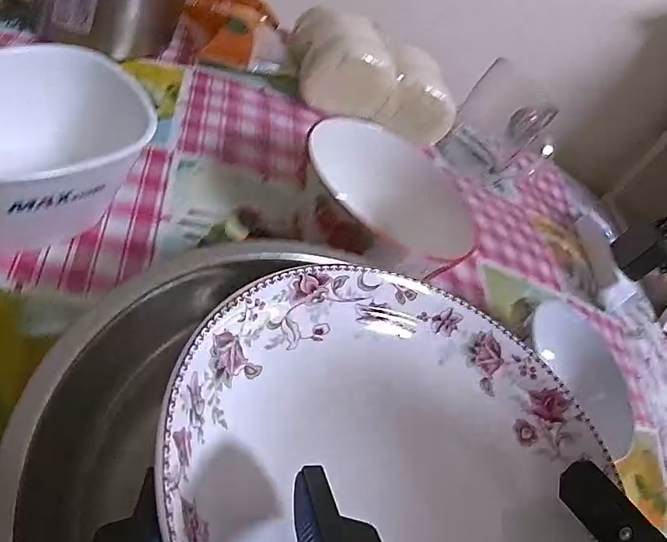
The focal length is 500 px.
Can you tell how much farther the camera is from the spot at x=82, y=149 than from the round metal tray at pixel x=81, y=364? Roughly is fine. Reply in plain English.
Answer:
Close to 11 centimeters.
How far would I have to move to get from the white bowl marked MAX at pixel x=36, y=143 to the strawberry-patterned bowl at pixel x=387, y=192 in a straight line? Roughly is fine. Reply in plain English.
Answer:
About 22 centimeters.
Is the white bowl marked MAX at pixel x=36, y=143 in front of the strawberry-patterned bowl at pixel x=387, y=192, as seen from the camera?
Answer:
yep
what's the gap in depth from the pale bowl at pixel x=584, y=364 to the spot at x=514, y=59
Roughly is fine. Reply in plain English.
Answer:
The spot at x=514, y=59 sits 27 centimeters further back.
Estimate depth: the spot at x=74, y=312. Roughly is fine. Reply in plain English.
Answer:
Maybe 20 centimeters.
ok so the spot at x=637, y=368 and the spot at x=51, y=270, which one is further away from the camera in this shot
Reply in plain English.
Answer:
The farther one is the spot at x=637, y=368.
distance camera the spot at x=148, y=21
Roughly is fine. Reply in plain English.
Answer:
About 34 centimeters from the camera.
